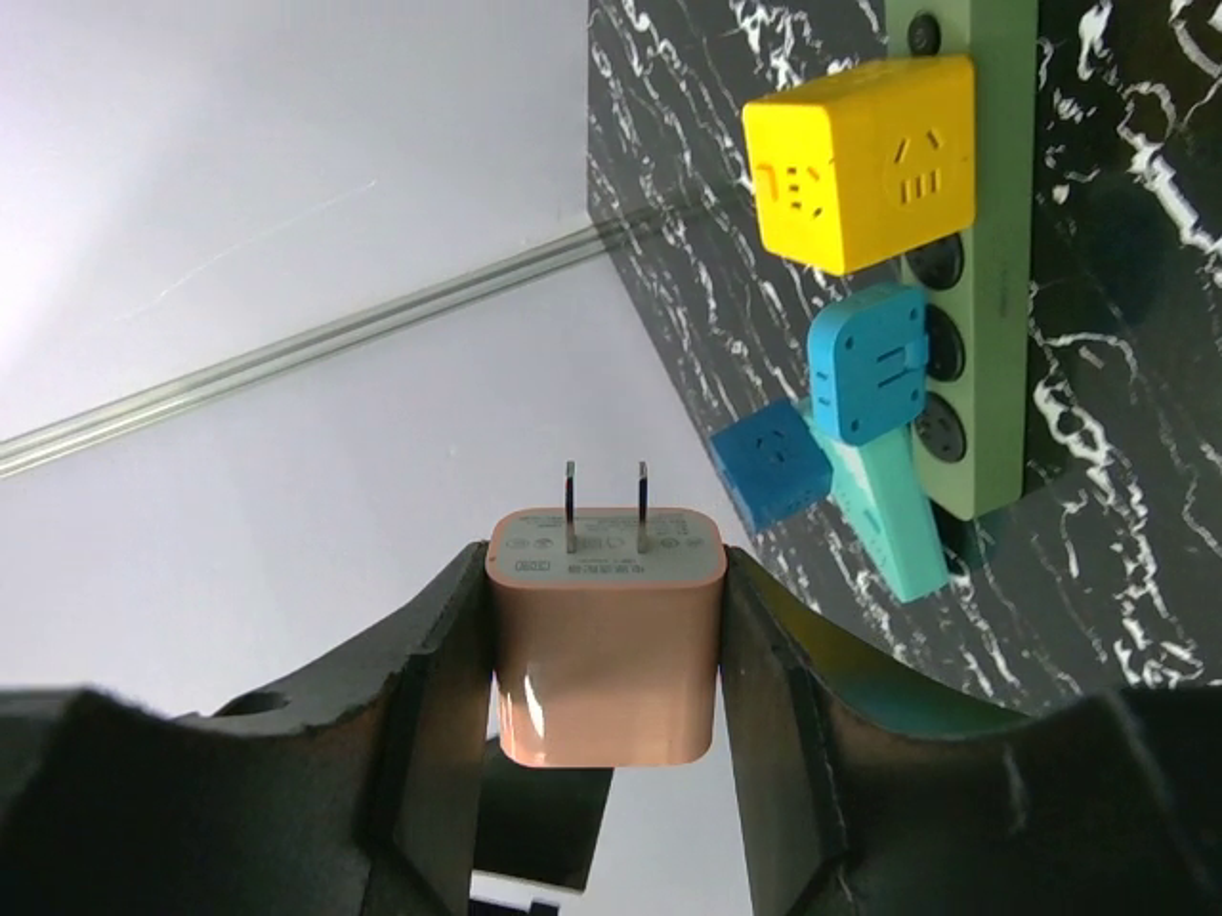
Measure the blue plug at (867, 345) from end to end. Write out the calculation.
Real size ≈ 6.7 cm
Endpoints: (864, 290), (874, 439)
Size in the image = sqrt((874 - 864)^2 + (439 - 290)^2) = 149 px
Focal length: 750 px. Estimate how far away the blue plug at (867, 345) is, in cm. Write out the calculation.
Distance from the camera = focal length * real size / size in the image = 750 * 6.7 / 149 = 33.7 cm
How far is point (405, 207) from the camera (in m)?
0.80
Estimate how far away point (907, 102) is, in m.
0.25
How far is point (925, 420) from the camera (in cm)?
36.4
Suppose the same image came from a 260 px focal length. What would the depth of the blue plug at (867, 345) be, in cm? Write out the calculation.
Distance from the camera = focal length * real size / size in the image = 260 * 6.7 / 149 = 11.7 cm
